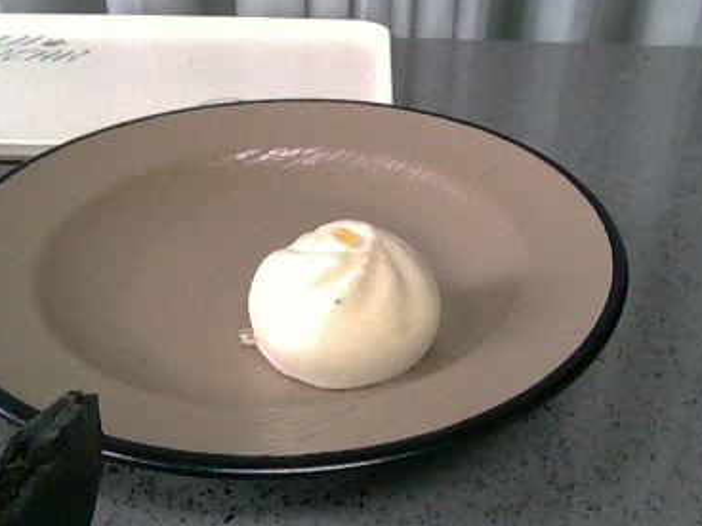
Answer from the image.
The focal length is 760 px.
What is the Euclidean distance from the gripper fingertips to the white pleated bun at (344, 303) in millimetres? 121
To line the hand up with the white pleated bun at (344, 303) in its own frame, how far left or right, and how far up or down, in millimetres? left: 4, down: 56
